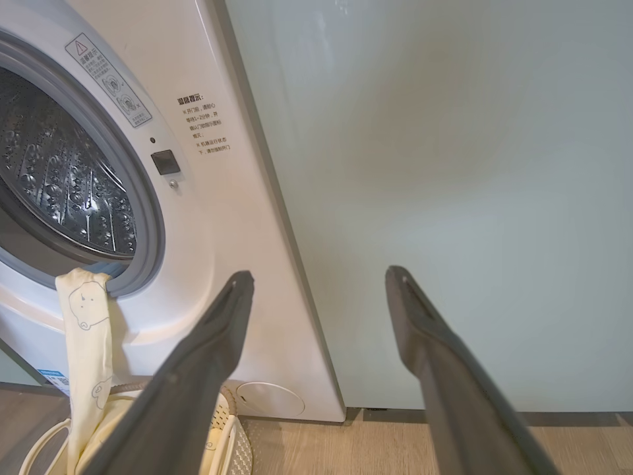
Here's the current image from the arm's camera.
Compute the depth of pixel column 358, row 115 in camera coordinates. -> 252 mm.
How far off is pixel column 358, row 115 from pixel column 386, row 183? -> 60 mm.
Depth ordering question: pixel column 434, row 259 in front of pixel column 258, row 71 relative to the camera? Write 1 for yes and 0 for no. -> 0
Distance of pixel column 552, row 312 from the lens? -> 323 mm.
